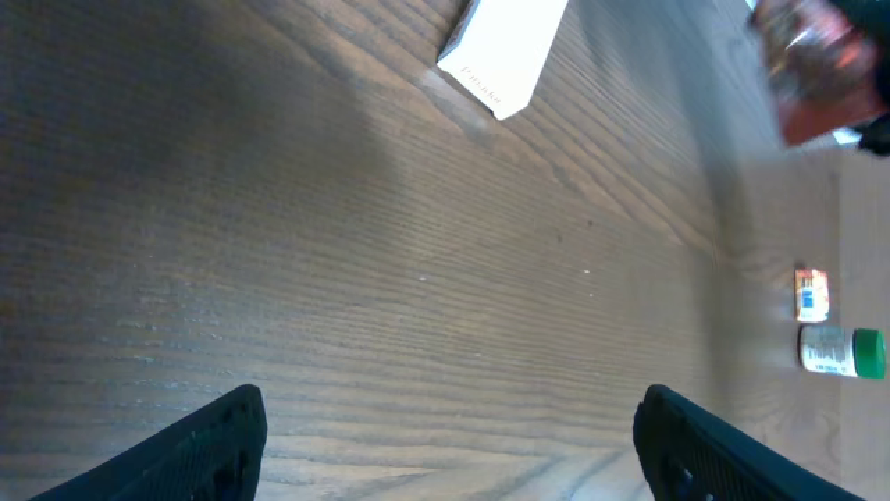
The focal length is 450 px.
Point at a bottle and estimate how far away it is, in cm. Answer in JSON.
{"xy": [844, 352], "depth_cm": 60.6}
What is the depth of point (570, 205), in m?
0.318
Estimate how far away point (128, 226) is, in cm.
15.6
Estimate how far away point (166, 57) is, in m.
0.165
